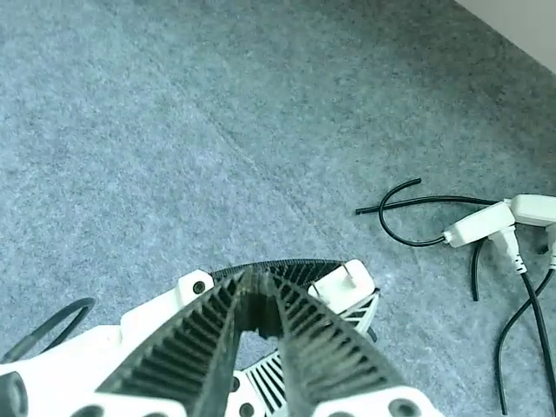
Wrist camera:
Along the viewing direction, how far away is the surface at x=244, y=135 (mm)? 389 mm
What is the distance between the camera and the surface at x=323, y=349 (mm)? 90 mm
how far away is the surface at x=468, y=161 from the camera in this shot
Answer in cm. 38.0 cm
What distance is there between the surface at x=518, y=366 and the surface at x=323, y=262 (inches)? 9.7 in
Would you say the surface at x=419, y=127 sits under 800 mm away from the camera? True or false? true
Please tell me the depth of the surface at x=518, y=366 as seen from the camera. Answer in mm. 319 mm
